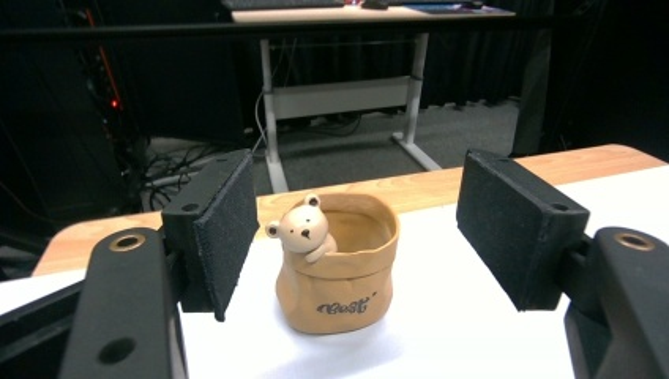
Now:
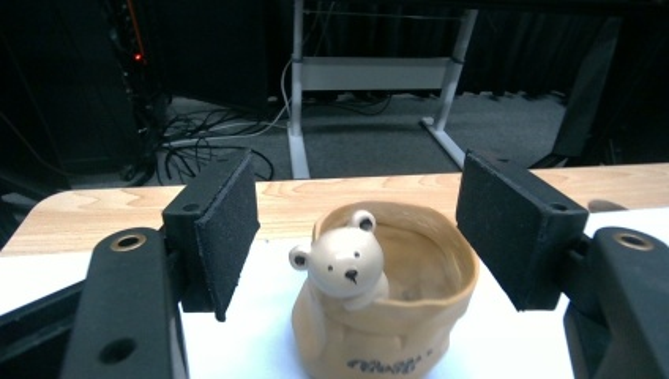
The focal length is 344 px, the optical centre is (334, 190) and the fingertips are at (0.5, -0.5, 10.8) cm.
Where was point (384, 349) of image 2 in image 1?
[340, 293]
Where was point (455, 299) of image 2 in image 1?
[382, 247]
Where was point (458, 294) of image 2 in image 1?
[385, 244]
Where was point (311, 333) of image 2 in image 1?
[289, 293]
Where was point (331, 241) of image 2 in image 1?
[291, 215]
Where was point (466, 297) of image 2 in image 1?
[390, 245]
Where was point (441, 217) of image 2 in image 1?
[376, 200]
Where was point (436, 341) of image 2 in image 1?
[378, 285]
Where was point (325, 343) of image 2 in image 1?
[299, 294]
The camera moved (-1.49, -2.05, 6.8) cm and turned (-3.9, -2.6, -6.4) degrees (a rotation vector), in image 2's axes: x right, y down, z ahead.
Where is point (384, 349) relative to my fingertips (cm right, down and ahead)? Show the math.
Match in image 1: (340, 293)
Lens distortion: small
With the camera's turn undone = (340, 293) rotated by (3.9, 2.6, 6.4) degrees = (345, 269)
Shift in y = 269 - 349 = -80 px
Pixels from centre = 269 - 190 = 79 px
Depth = (focal length · move down - pixels from centre · move ahead) / shift = (344 · (-2.05) - 79 · 6.8) / (-80) = (-705.2 - 537.2) / (-80) = -1242.4 / (-80) = 15.5 cm
Right of the camera = (x - centre x) · depth / focal length = (384 - 334) · 15.5 / 344 = 2.3 cm
Down from the camera = (y - centre y) · depth / focal length = (349 - 190) · 15.5 / 344 = 7.2 cm
From the fingertips = (right, down, depth) - fingertips = (2.3, 7.2, 15.5) - (0.5, -0.5, 10.8) = (1.8, 7.7, 4.7) cm
If I closed now, would that point be between the fingertips? no
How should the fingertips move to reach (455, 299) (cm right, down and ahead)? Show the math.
Match in image 1: (382, 247)
Lens distortion: small
With the camera's turn undone = (382, 247) rotated by (3.9, 2.6, 6.4) degrees = (392, 229)
Shift in y = 229 - 299 = -70 px
Pixels from centre = 229 - 190 = 39 px
Depth = (focal length · move down - pixels from centre · move ahead) / shift = (344 · (-2.05) - 39 · 6.8) / (-70) = (-705.2 - 265.2) / (-70) = -970.4 / (-70) = 13.9 cm
Right of the camera = (x - centre x) · depth / focal length = (455 - 334) · 13.9 / 344 = 4.9 cm
Down from the camera = (y - centre y) · depth / focal length = (299 - 190) · 13.9 / 344 = 4.4 cm
From the fingertips = (right, down, depth) - fingertips = (4.9, 4.4, 13.9) - (0.5, -0.5, 10.8) = (4.4, 4.9, 3.1) cm
If I closed now, would that point be between the fingertips? no
